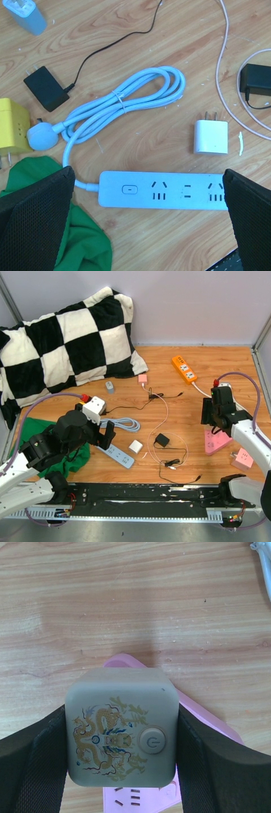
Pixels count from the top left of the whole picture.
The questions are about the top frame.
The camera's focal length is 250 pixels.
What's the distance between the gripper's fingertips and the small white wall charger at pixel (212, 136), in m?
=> Looks like 0.190 m.
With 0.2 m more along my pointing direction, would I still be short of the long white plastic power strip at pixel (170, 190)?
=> No
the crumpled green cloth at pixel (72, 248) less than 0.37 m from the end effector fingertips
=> Yes
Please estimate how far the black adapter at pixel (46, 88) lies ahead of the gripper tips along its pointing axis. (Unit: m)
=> Close to 0.177 m.
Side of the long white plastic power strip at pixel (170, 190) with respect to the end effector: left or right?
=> Right, no doubt.
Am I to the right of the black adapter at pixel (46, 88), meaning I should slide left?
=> Yes
